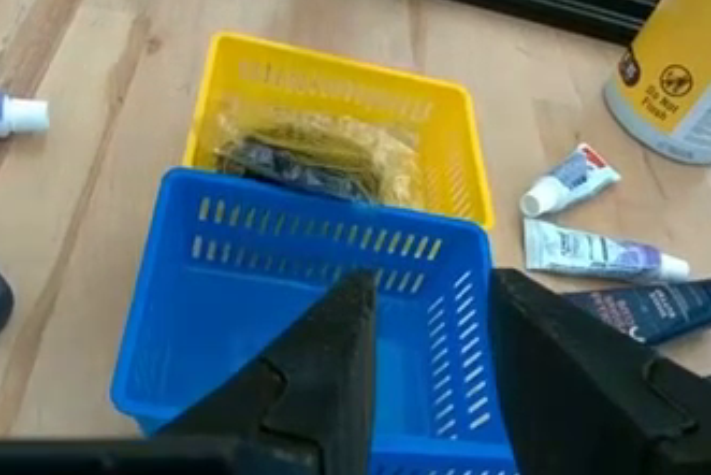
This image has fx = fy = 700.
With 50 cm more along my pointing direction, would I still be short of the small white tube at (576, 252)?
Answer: No.
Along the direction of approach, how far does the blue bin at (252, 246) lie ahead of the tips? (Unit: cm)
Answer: About 20.4 cm.
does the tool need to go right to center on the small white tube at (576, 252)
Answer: Yes.
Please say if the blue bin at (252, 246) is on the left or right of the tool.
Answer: Left.
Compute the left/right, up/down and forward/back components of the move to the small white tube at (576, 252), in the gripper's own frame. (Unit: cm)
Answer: Right: 11.7 cm, down: 13.1 cm, forward: 27.6 cm.
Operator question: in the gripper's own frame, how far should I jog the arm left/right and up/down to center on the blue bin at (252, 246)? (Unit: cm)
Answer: Left: 6.4 cm, down: 9.1 cm.
